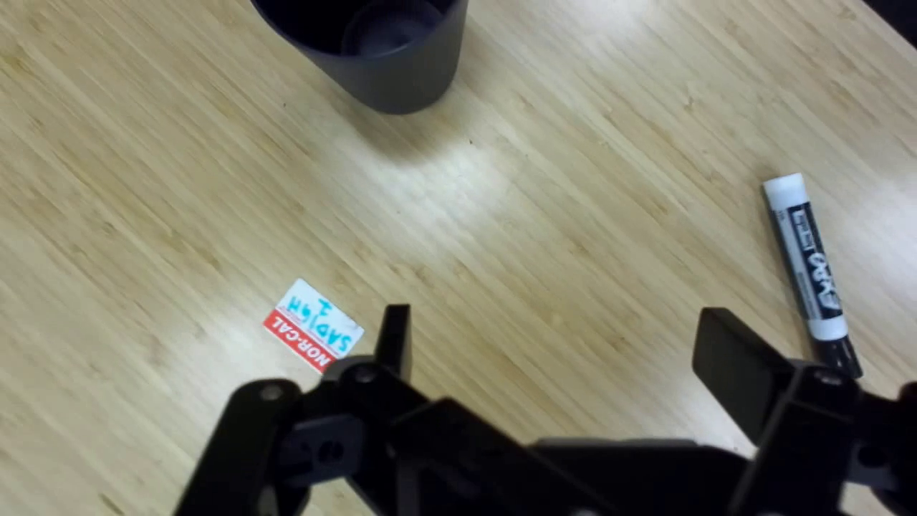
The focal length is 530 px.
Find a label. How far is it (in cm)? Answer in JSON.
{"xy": [306, 321], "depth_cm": 31.5}
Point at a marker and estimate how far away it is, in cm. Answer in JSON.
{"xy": [784, 188], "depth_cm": 28.2}
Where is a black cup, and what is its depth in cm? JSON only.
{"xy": [390, 79], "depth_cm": 23.4}
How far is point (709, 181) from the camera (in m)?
0.30
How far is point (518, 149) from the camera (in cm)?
30.5
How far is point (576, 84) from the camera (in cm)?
30.2
